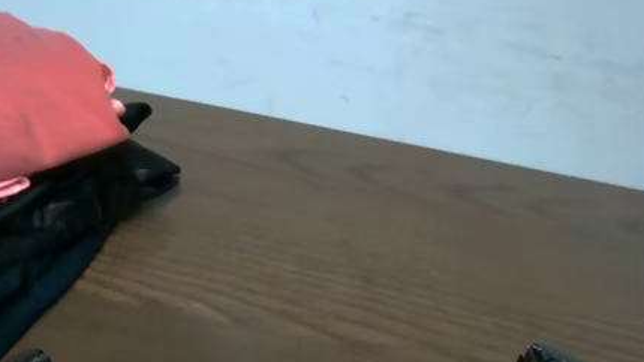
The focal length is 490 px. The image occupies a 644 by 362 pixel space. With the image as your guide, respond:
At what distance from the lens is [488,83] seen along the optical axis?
1.930 feet

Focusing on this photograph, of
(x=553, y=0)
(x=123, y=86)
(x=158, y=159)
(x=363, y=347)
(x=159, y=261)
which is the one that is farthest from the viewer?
(x=123, y=86)

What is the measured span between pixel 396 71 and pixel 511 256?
25.4 cm

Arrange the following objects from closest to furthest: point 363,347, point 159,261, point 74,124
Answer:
point 74,124, point 363,347, point 159,261

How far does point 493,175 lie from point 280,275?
338 millimetres

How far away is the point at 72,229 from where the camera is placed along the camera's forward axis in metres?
0.307

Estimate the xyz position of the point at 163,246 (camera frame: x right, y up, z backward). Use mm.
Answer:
(-122, -50, -365)

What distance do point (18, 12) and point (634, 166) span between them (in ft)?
2.563

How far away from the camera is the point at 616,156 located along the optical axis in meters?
0.626

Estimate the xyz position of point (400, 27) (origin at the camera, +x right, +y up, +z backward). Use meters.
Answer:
(0.087, 0.173, -0.564)

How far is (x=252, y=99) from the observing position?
1.998 ft

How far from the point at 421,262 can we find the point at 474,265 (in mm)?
49

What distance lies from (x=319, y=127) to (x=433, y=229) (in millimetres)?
215

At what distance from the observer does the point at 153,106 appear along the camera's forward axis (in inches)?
22.52

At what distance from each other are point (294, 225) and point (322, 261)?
49 millimetres

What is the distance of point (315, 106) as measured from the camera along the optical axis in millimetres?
610

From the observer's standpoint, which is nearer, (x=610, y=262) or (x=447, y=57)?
(x=610, y=262)

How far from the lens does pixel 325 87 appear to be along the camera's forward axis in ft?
1.964

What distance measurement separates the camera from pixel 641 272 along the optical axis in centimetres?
47.5

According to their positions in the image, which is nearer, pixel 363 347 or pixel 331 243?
pixel 363 347

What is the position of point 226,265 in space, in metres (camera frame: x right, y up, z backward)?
(-0.072, -0.064, -0.362)

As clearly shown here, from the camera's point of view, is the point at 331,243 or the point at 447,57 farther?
the point at 447,57

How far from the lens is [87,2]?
0.563 metres
